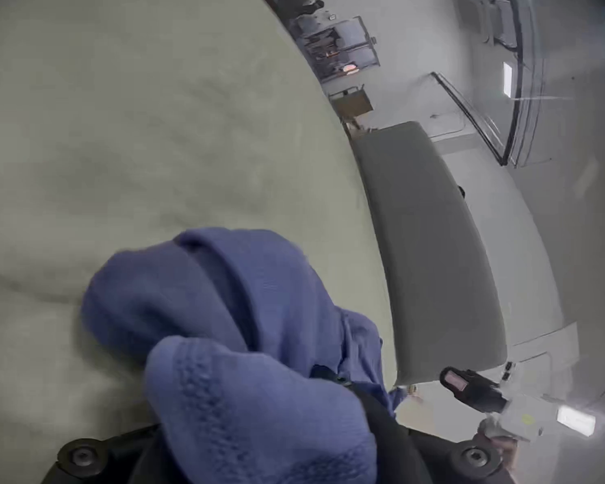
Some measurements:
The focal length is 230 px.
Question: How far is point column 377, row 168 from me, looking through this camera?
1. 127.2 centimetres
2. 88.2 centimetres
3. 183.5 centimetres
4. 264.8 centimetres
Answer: 1

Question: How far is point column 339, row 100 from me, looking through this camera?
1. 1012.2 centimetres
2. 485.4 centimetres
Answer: 2

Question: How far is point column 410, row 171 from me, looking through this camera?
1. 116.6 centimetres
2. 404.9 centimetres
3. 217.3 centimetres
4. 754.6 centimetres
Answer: 1

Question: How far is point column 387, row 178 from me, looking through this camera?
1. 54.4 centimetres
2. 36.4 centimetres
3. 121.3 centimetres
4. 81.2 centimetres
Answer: 3

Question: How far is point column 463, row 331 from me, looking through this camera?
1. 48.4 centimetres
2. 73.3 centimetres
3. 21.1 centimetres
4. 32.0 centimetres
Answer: 2

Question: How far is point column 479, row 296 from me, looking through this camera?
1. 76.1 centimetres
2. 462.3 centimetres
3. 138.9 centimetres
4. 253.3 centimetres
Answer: 1

